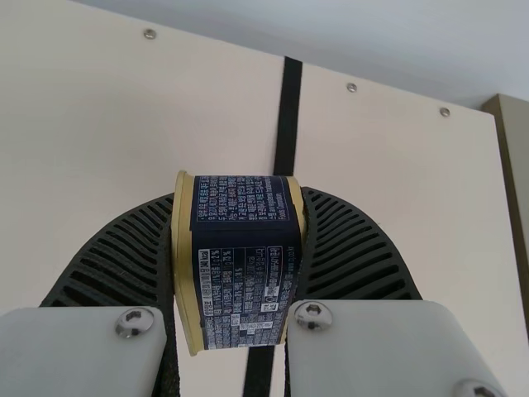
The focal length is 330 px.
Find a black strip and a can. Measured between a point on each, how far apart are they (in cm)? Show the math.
Black strip: pixel (259, 364), depth ≈ 29.4 cm
Can: pixel (237, 227), depth ≈ 10.4 cm
Gap in the image plane ≈ 14.2 cm
Depth gap = 29.4 - 10.4 = 19.0 cm
Total distance = √(gap in the image plane² + depth gap²) = √(14.2² + 19.0²) = 23.7 cm
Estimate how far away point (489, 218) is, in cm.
40.6
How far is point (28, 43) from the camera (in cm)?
34.4
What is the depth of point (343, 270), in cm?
8.3
